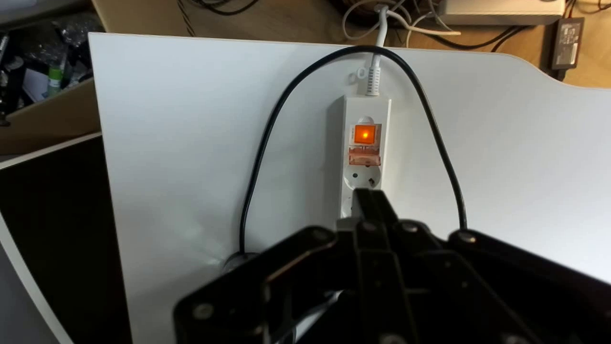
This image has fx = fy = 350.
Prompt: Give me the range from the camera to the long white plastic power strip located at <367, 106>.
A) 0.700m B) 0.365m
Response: B)

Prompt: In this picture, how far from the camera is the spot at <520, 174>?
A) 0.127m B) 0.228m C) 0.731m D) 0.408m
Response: D)

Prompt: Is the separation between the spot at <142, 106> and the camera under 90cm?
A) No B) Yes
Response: B)

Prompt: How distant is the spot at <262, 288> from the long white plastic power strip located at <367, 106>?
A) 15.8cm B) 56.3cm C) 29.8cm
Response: C)

